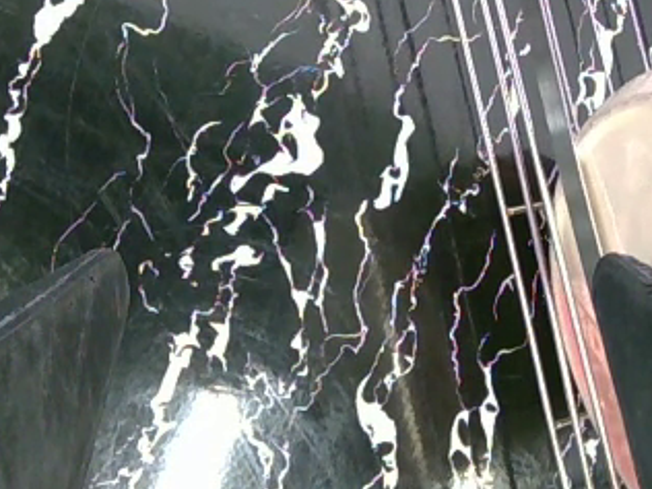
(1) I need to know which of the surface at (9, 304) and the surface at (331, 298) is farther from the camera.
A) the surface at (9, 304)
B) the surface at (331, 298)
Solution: B
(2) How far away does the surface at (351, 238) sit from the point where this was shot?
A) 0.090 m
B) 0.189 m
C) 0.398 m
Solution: C
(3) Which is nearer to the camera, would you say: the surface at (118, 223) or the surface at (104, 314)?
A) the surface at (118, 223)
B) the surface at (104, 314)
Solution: B
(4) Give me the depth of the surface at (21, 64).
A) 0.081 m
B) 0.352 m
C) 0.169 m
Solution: B
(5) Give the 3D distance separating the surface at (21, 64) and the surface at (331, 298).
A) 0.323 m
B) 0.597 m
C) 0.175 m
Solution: C
